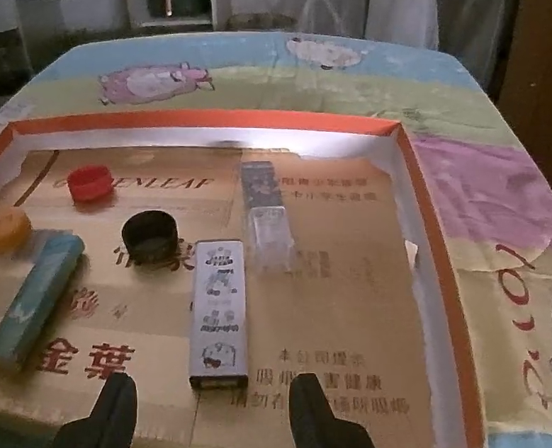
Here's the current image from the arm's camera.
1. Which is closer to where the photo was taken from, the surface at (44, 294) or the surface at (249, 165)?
the surface at (44, 294)
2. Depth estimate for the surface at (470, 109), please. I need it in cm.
~40.5 cm
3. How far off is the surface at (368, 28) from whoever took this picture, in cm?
~136.2 cm
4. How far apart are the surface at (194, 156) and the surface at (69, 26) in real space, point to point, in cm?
~187.0 cm
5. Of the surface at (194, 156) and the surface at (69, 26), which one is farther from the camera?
the surface at (69, 26)
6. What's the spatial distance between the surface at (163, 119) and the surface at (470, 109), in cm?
~30.1 cm
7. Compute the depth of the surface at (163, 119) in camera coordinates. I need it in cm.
~29.8 cm
